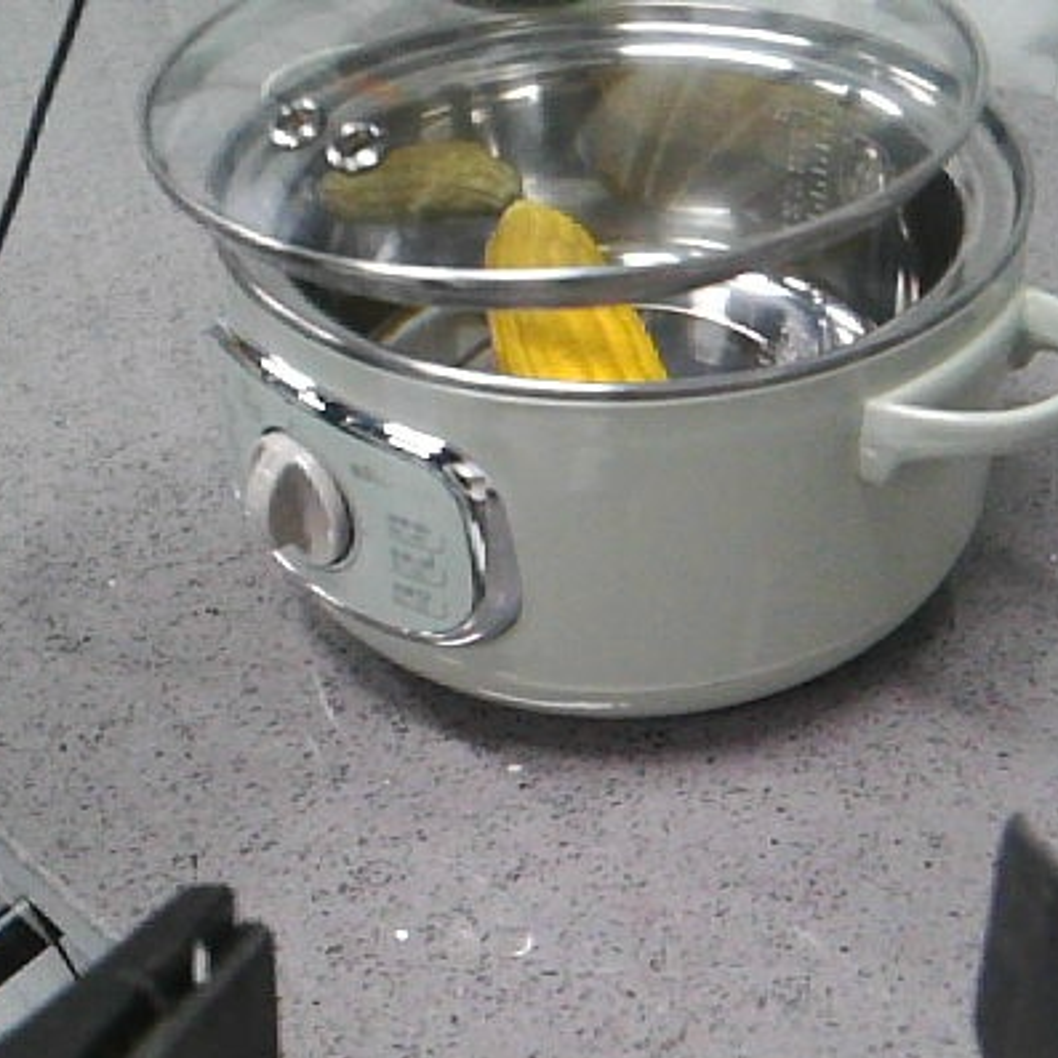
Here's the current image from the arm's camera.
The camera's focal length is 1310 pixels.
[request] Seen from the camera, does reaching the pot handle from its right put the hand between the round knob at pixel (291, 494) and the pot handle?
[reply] no
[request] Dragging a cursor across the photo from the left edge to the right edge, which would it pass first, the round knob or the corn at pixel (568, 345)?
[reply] the round knob
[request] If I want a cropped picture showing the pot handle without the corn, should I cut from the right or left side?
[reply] left
